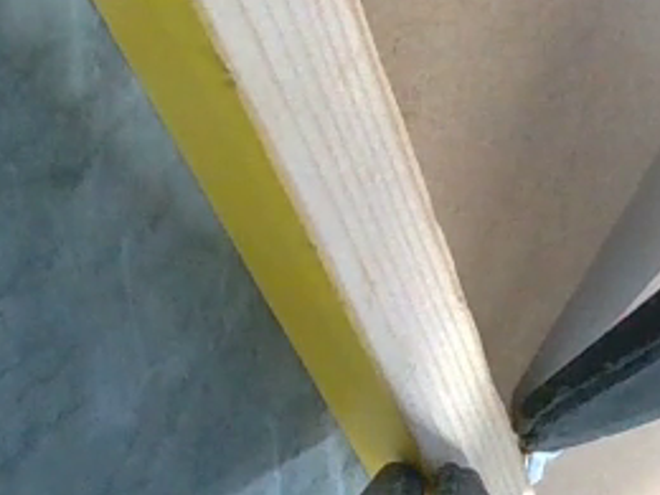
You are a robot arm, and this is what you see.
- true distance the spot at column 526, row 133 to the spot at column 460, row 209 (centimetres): 1.4
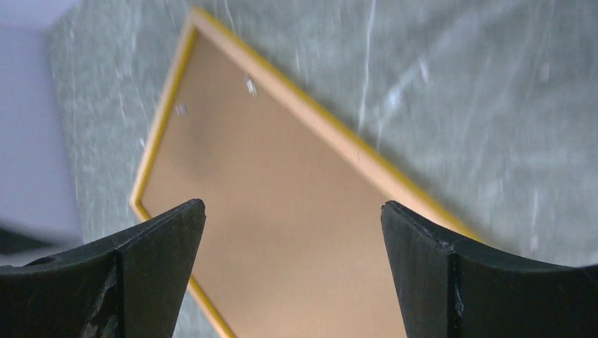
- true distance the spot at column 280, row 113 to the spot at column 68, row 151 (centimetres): 60.6
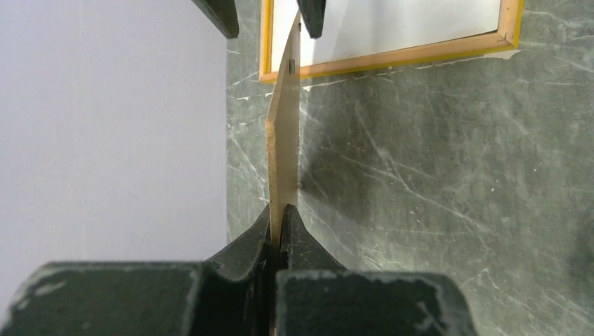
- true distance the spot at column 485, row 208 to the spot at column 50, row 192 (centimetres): 68.9
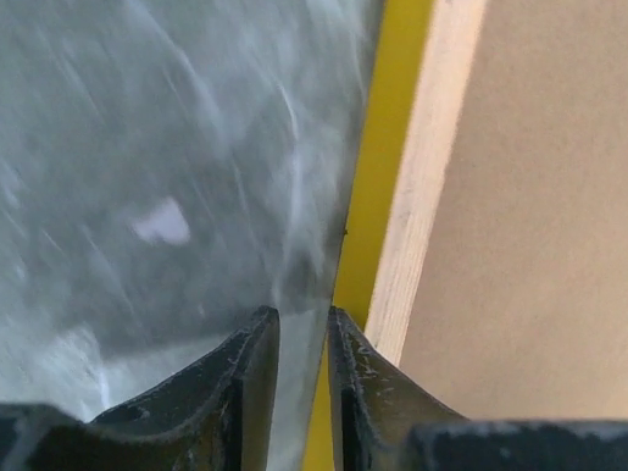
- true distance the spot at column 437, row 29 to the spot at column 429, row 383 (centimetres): 12.0
